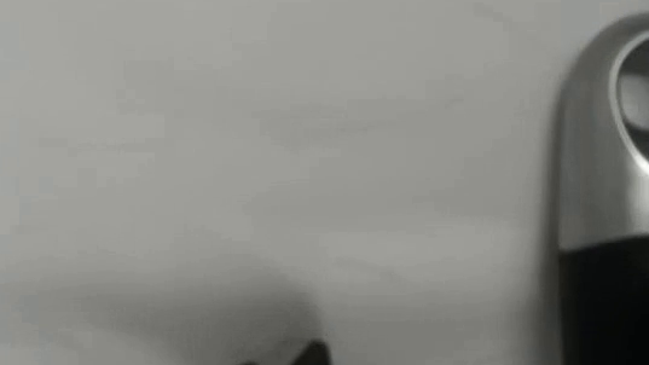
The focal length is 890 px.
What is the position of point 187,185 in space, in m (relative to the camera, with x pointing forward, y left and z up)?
(0.138, 0.021, -0.001)

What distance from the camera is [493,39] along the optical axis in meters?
0.137

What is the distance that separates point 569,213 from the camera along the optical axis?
0.135m

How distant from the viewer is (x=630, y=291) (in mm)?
128

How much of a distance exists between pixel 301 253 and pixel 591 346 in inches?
1.85

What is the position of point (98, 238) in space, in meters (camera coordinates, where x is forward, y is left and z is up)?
(0.138, 0.035, -0.009)

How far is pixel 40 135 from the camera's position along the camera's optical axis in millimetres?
135

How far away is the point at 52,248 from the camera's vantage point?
13.8 centimetres

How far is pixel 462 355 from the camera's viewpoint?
0.472 feet

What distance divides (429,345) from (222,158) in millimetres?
45

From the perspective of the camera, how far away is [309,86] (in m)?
0.137

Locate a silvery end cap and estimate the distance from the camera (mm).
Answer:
(645,202), 128 mm

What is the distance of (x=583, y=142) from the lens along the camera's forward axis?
0.134 metres

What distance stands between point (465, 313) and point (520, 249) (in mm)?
14

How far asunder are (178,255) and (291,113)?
0.093ft
